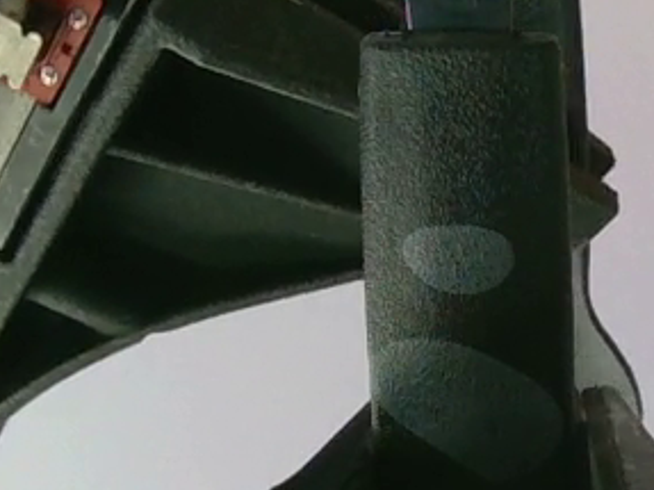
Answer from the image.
Of point x=602, y=461 and point x=295, y=119, which has the smaller depth? -> Point x=602, y=461
Of point x=85, y=153 and point x=486, y=381, which has the smaller depth? -> Point x=486, y=381
What distance separates point x=447, y=167 from the camera (centimetres)? -> 10.3 cm
Compute the depth of point x=520, y=288 in camera coordinates. Report lengths in centimetres. -> 10.5 cm
What depth would a depth sensor at the camera report for point x=502, y=372 (centimetres)? -> 10.7 cm
How much is the distance from point x=85, y=153 to point x=502, y=372 (centimetres)? -> 7.1 cm
